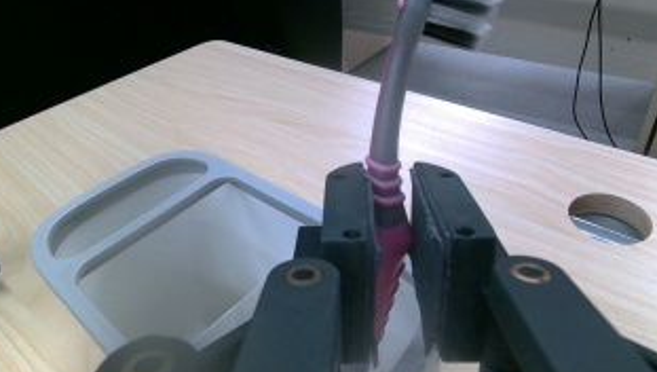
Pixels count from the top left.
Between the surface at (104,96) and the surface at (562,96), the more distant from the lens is the surface at (562,96).
